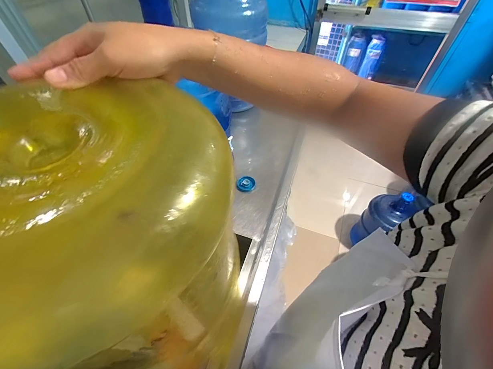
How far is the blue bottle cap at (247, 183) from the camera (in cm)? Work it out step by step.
Edges: (236, 184), (255, 184)
Physical span ≈ 6.1 cm
Span in the image = 255 − 236 = 19 px
Focal length ≈ 230 px
Depth = focal length × physical span / span in the image = 230 × 6.1 / 19 = 73.8 cm
